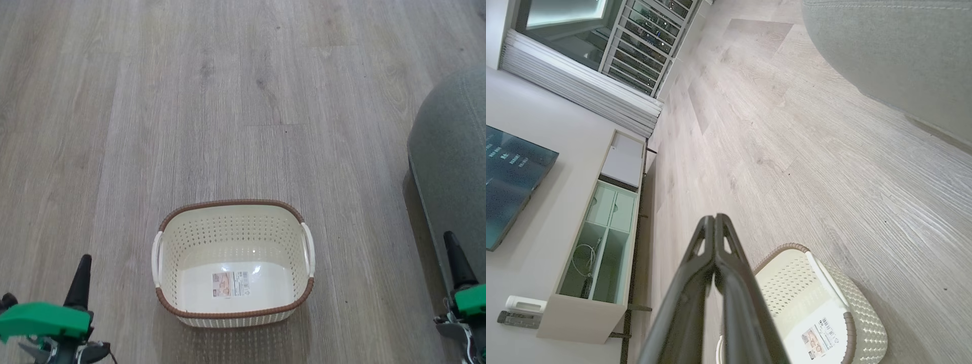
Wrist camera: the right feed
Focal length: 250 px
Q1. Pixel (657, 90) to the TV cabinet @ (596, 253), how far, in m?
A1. roughly 3.23 m

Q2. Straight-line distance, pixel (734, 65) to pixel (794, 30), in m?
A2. roughly 0.63 m

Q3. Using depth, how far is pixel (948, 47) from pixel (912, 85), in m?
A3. roughly 0.08 m

